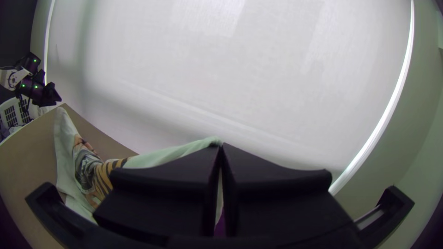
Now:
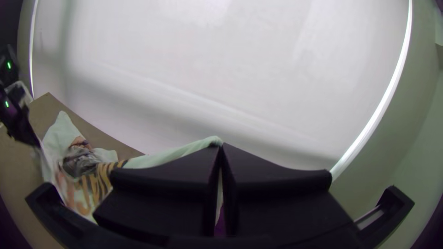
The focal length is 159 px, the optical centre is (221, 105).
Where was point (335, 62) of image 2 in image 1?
[338, 79]
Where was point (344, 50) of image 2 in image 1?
[346, 67]
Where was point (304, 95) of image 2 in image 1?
[308, 112]
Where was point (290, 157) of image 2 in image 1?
[296, 168]
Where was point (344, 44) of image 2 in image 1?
[346, 61]
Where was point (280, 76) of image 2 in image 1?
[286, 95]
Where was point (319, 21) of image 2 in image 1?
[322, 42]
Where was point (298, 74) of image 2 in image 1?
[303, 93]
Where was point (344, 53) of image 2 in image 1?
[346, 70]
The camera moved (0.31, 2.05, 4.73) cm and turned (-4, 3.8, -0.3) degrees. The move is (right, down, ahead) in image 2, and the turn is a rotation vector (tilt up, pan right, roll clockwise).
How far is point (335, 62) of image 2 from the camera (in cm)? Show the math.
Match in image 1: (338, 79)
Lens distortion: too large to triangulate
Estimated depth ≈ 38.1 cm
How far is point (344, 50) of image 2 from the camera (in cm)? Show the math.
Match in image 1: (346, 67)
Lens distortion: too large to triangulate
Estimated depth ≈ 36.0 cm
